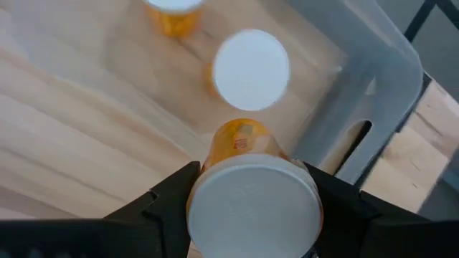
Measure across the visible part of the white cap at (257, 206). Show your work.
Physical span ≈ 4.1 cm
Opposite edges: (188, 206), (320, 206)
Span in the image = 320 - 188 = 132 px
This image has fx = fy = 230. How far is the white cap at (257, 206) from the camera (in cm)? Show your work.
Depth = focal length · physical span / span in the image = 230 · 4.1 / 132 = 7.1 cm
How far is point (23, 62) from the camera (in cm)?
16.5
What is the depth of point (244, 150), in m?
0.08
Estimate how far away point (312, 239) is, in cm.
7.4
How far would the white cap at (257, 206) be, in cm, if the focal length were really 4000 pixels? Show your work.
Depth = focal length · physical span / span in the image = 4000 · 4.1 / 132 = 124.2 cm
